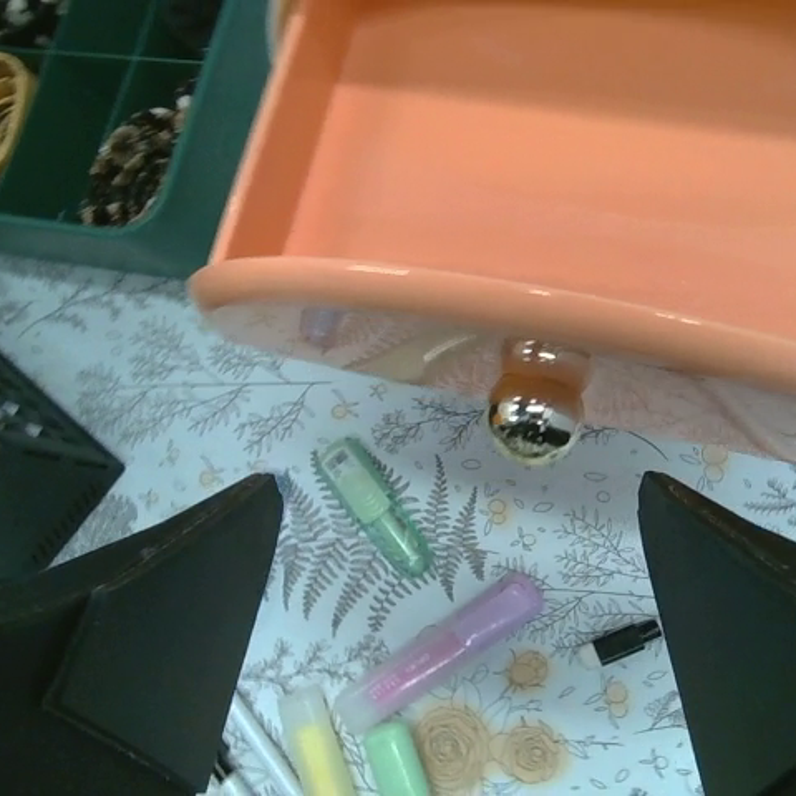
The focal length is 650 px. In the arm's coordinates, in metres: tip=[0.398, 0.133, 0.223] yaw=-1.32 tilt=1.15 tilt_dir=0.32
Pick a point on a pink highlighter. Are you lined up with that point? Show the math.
Pink highlighter: pixel (504, 606)
Going straight down, the gripper lands at: (524, 544)
Error right in the image ≈ -0.009 m
Error up in the image ≈ -0.032 m
Image right, in the arm's axes = (cos(yaw), sin(yaw)) = (cos(-1.32), sin(-1.32)) = (0.248, -0.969)
Image up, in the arm's axes = (-sin(yaw), cos(yaw)) = (0.969, 0.248)
Move = error right * image right + error up * image up = -0.009 * (0.248, -0.969) + (-0.032) * (0.969, 0.248) = (-0.033, 0.001) m
Target = tip + move = (0.398, 0.133) + (-0.033, 0.001) = (0.365, 0.134) m
Distance to move = sqrt((-0.033)^2 + 0.001^2) = 0.033 m
Lined up (within 0.02 m)? 0.033 >= 0.02, so no
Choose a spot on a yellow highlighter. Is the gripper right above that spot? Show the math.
Yellow highlighter: pixel (314, 747)
Going straight down, the gripper lands at: (524, 544)
Error right in the image ≈ -0.108 m
Error up in the image ≈ -0.101 m
Image right, in the arm's axes = (cos(yaw), sin(yaw)) = (cos(-1.32), sin(-1.32)) = (0.248, -0.969)
Image up, in the arm's axes = (-sin(yaw), cos(yaw)) = (0.969, 0.248)
Move = error right * image right + error up * image up = -0.108 * (0.248, -0.969) + (-0.101) * (0.969, 0.248) = (-0.125, 0.080) m
Target = tip + move = (0.398, 0.133) + (-0.125, 0.080) = (0.273, 0.213) m
Distance to move = sqrt((-0.125)^2 + 0.080^2) = 0.148 m
Lined up (within 0.02 m)? 0.148 >= 0.02, so no
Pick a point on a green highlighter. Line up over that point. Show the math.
Green highlighter: pixel (393, 762)
Going straight down, the gripper lands at: (524, 544)
Error right in the image ≈ -0.065 m
Error up in the image ≈ -0.105 m
Image right, in the arm's axes = (cos(yaw), sin(yaw)) = (cos(-1.32), sin(-1.32)) = (0.248, -0.969)
Image up, in the arm's axes = (-sin(yaw), cos(yaw)) = (0.969, 0.248)
Move = error right * image right + error up * image up = -0.065 * (0.248, -0.969) + (-0.105) * (0.969, 0.248) = (-0.118, 0.037) m
Target = tip + move = (0.398, 0.133) + (-0.118, 0.037) = (0.280, 0.170) m
Distance to move = sqrt((-0.118)^2 + 0.037^2) = 0.124 m
Lined up before the move (within 0.02 m)? 0.124 >= 0.02, so no
